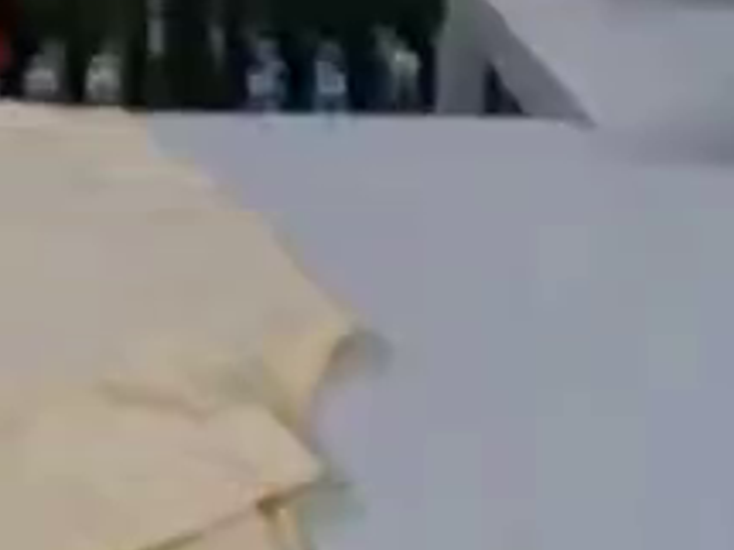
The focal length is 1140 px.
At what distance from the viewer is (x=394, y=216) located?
0.46 m

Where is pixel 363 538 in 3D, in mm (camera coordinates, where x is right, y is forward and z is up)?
(-1, 280, -65)

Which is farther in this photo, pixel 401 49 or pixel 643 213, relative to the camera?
pixel 401 49

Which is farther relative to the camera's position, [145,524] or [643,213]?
[643,213]

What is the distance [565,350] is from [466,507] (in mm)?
95

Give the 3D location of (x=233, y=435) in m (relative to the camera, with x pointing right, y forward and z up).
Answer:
(-0.038, 0.314, -0.045)

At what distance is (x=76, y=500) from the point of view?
281mm

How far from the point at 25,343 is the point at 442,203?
19.6cm

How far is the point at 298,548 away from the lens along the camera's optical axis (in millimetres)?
273

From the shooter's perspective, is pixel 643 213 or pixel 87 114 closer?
pixel 643 213

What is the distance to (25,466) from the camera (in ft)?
0.96

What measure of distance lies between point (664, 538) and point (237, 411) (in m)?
0.12

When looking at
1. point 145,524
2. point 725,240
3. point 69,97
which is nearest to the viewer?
point 145,524

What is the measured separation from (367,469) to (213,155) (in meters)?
0.24

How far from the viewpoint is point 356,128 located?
555mm

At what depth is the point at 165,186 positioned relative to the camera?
0.47m

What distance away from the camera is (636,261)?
1.449 feet

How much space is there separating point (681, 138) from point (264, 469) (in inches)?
13.68

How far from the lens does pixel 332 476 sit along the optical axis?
30.1 cm

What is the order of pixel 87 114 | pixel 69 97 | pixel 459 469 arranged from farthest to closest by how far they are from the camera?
pixel 69 97 > pixel 87 114 > pixel 459 469

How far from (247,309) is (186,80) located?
2.882 ft

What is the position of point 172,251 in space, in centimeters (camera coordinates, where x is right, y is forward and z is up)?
(-7.3, 41.8, 0.9)

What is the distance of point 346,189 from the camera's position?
0.48 meters
